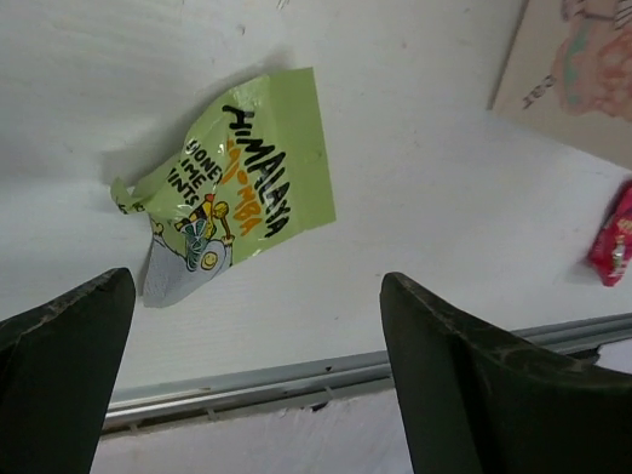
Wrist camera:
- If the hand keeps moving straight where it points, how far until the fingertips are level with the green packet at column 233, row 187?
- 62 millimeters.
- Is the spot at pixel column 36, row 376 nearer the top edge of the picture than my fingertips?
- No.
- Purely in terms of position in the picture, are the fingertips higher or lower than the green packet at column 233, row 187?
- Lower.
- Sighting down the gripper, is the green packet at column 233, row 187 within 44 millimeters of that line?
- Yes.
